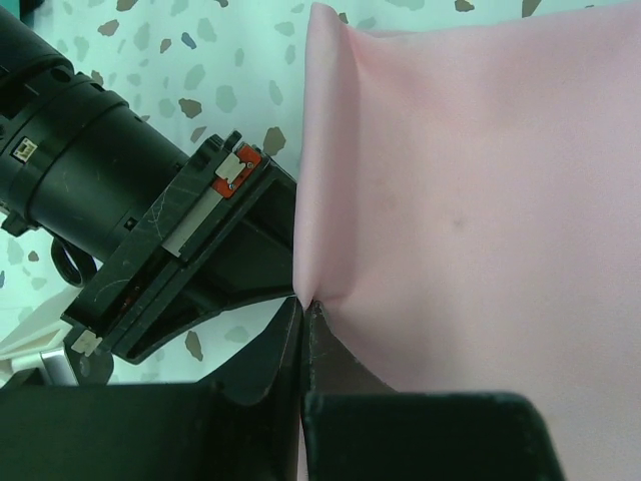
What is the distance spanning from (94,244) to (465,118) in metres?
0.163

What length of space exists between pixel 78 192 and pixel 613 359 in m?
0.209

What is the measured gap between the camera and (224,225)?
147 millimetres

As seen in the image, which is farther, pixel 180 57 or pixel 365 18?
pixel 180 57

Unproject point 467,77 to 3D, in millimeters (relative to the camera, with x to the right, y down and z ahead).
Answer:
(63, -75, 175)

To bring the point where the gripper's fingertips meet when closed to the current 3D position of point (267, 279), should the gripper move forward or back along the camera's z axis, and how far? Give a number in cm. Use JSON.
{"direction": "forward", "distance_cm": 2.8}

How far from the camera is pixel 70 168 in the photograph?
5.23 inches

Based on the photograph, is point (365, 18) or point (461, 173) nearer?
point (461, 173)

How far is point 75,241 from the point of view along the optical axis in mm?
146

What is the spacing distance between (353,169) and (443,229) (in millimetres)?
50

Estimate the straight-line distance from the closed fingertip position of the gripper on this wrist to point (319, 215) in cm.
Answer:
4.2

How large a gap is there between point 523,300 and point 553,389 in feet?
0.122

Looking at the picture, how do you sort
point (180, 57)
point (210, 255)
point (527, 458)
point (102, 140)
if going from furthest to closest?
point (180, 57) > point (210, 255) > point (102, 140) > point (527, 458)

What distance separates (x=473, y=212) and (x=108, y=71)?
274 mm

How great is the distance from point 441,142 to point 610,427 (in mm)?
134

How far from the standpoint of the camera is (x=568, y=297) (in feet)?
0.518

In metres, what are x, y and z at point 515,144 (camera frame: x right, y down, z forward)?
(0.083, -0.043, 0.170)

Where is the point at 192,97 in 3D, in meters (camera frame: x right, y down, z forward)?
(-0.088, -0.095, 0.253)

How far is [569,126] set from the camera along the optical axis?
0.532 ft

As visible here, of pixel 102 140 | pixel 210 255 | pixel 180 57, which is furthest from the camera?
pixel 180 57

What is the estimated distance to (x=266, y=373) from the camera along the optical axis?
8.1 cm

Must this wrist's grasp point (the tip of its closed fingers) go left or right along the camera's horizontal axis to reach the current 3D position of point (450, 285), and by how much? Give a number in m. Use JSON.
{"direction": "right", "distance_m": 0.064}

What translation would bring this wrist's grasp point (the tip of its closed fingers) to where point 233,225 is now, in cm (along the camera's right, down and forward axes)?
(-2.7, -3.1, 0.1)

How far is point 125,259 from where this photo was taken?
136 mm

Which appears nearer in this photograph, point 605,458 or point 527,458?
point 527,458

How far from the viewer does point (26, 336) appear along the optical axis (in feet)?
0.574

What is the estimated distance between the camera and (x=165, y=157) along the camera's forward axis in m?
0.151
